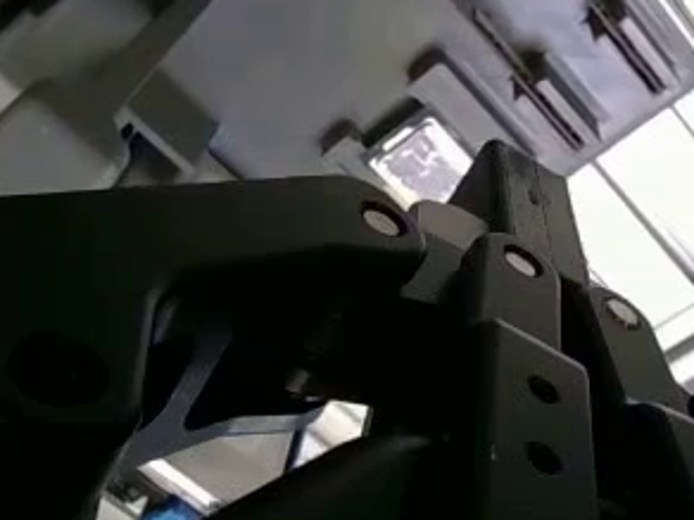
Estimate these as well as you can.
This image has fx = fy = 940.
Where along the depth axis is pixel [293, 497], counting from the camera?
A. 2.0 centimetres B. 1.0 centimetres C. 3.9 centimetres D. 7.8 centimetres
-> D.
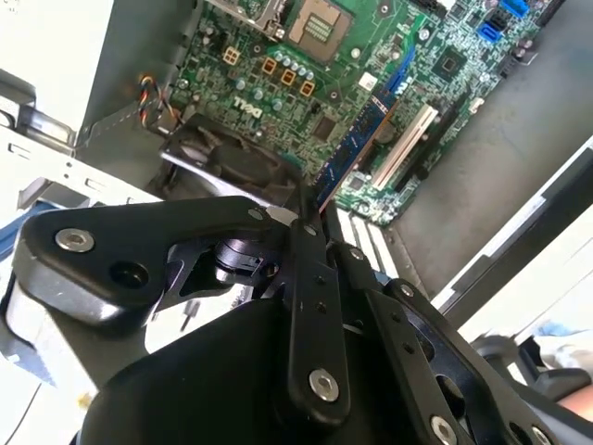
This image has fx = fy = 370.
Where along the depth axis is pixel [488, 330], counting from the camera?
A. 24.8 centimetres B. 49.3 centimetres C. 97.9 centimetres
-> B.
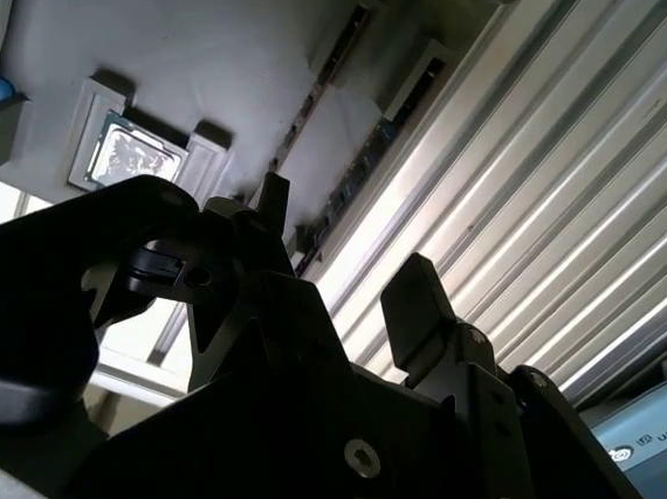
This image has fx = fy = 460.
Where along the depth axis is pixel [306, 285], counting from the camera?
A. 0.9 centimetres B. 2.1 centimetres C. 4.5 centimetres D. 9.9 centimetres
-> D.
